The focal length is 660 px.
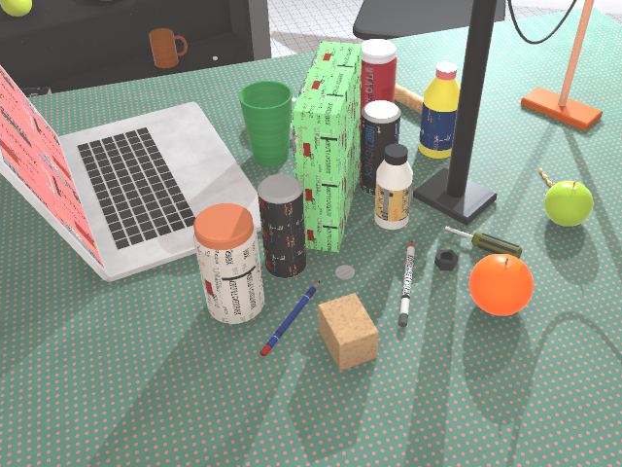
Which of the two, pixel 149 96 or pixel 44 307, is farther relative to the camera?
pixel 149 96

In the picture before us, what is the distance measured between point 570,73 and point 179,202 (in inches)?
25.74

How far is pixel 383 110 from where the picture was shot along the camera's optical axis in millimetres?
881

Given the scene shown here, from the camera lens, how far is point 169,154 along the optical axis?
1.028 m

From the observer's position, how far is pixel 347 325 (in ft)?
2.375

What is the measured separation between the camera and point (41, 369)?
2.471 feet

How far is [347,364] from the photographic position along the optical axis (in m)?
0.734

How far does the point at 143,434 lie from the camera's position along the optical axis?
688mm

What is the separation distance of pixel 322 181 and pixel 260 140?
0.213m

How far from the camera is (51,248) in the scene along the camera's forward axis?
2.945ft

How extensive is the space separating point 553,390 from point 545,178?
37.6cm

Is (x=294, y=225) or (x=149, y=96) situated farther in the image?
(x=149, y=96)

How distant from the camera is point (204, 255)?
71.5cm

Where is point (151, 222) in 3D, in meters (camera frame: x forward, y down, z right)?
(0.911, -0.015, -0.220)

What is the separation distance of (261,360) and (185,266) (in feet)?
0.616

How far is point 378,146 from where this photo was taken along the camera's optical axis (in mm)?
892

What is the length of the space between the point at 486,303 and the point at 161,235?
0.433 meters

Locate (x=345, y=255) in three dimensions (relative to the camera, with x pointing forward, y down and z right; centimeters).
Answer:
(87.1, 2.9, 4.6)

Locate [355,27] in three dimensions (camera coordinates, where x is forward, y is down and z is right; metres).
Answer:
(1.930, -0.605, 0.130)

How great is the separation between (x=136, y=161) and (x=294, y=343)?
42.3cm
